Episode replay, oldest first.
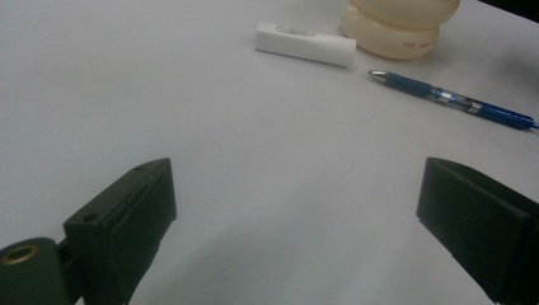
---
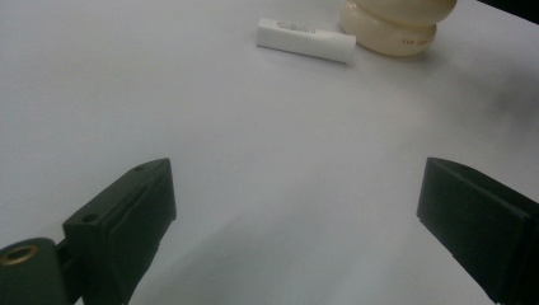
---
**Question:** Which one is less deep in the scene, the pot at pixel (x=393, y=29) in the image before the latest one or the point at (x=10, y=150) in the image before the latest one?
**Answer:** the point at (x=10, y=150) in the image before the latest one

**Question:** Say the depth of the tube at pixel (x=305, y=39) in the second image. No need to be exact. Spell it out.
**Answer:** two hundred forty-five millimetres

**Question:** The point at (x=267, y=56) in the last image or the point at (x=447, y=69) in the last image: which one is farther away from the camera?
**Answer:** the point at (x=447, y=69) in the last image

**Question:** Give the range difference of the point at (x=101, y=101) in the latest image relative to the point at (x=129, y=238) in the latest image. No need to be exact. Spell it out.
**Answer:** one hundred thirteen millimetres

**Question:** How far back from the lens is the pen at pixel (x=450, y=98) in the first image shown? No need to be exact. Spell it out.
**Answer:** two hundred thirty-five millimetres

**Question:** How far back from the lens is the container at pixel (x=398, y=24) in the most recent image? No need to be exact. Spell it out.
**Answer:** two hundred fifty-eight millimetres

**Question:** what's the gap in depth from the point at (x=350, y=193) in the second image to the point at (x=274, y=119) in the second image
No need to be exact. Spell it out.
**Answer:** thirty-two millimetres

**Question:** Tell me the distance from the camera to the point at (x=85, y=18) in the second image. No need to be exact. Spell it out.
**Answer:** two hundred thirty-seven millimetres

